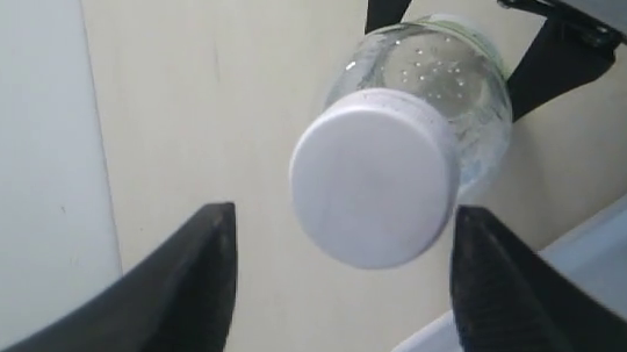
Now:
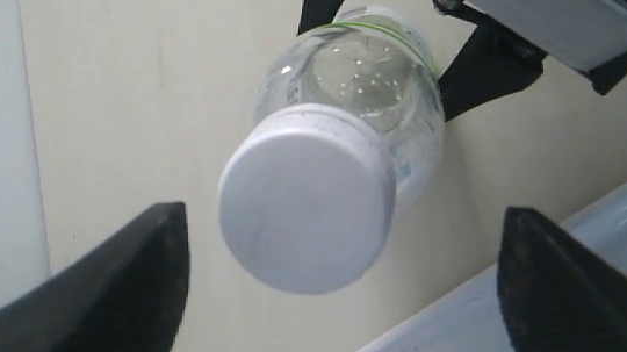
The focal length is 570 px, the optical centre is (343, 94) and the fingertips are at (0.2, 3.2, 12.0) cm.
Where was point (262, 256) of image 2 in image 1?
[331, 230]
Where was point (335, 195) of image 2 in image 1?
[399, 166]
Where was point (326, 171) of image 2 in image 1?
[391, 144]
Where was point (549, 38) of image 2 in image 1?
[615, 14]
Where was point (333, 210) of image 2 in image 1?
[397, 180]
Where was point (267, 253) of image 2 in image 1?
[335, 227]
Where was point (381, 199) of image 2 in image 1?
[444, 172]
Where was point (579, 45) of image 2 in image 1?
out of view
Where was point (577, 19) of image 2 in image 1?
out of view
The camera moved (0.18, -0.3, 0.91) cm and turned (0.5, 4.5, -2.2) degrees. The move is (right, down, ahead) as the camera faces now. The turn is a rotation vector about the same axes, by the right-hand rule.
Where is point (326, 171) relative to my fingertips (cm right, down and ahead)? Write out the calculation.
Same point in image 1: (391, 144)
Lens distortion: small
With the camera's turn undone = (391, 144) rotated by (-0.5, -4.5, 2.2) degrees = (344, 150)
Disparity in y = 150 - 171 = -21 px
Pixels from centre = 150 - 94 = 56 px
Depth = (focal length · move down - pixels from centre · move ahead) / disparity = (570 · (-0.3) - 56 · 0.91) / (-21) = (-171 - 50.96) / (-21) = -221.96 / (-21) = 10.6 cm
Right of the camera = (x - centre x) · depth / focal length = (326 - 343) · 10.6 / 570 = -0.3 cm
Down from the camera = (y - centre y) · depth / focal length = (171 - 94) · 10.6 / 570 = 1.4 cm
Offset = (right, down, depth) - fingertips = (-0.3, 1.4, 10.6) - (0.2, 3.2, 12.0) = (-0.5, -1.8, -1.4) cm
Between the fingers? no
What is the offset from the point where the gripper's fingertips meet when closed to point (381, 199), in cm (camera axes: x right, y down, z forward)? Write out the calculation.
Same point in image 1: (444, 172)
Lens distortion: small
With the camera's turn undone = (444, 172) rotated by (-0.5, -4.5, 2.2) degrees = (395, 179)
Disparity in y = 179 - 199 = -20 px
Pixels from centre = 179 - 94 = 85 px
Depth = (focal length · move down - pixels from centre · move ahead) / disparity = (570 · (-0.3) - 85 · 0.91) / (-20) = (-171 - 77.35) / (-20) = -248.35 / (-20) = 12.4 cm
Right of the camera = (x - centre x) · depth / focal length = (381 - 343) · 12.4 / 570 = 0.8 cm
Down from the camera = (y - centre y) · depth / focal length = (199 - 94) · 12.4 / 570 = 2.3 cm
Offset = (right, down, depth) - fingertips = (0.8, 2.3, 12.4) - (0.2, 3.2, 12.0) = (0.6, -0.9, 0.4) cm
Between the fingers? maybe
